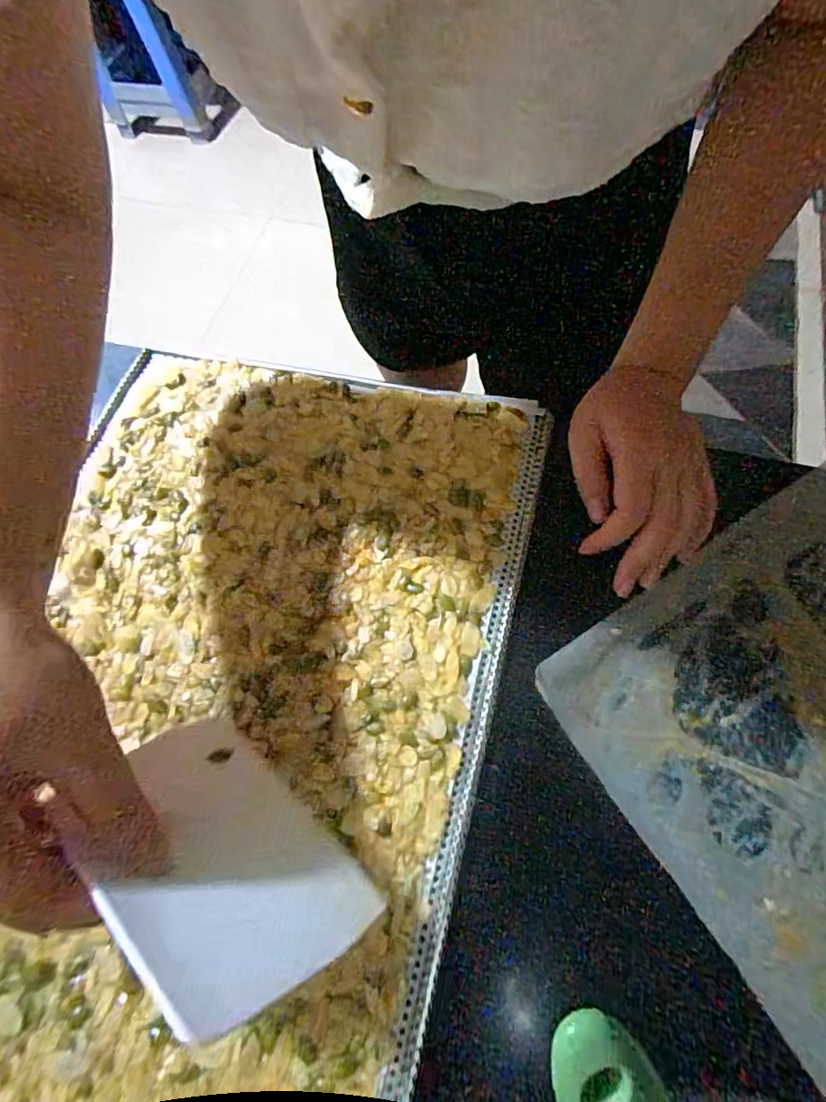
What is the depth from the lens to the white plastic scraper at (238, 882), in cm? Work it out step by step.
Edge pixels: (133, 749), (299, 988)
Actual span parallel to the image plane ~ 12.2 cm
Span in the image = sqrt((299 - 133)**2 + (988 - 749)**2) = 291 px
Focal length ~ 530 px
Depth = focal length * actual span / span in the image = 530 * 12.2 / 291 = 22.2 cm
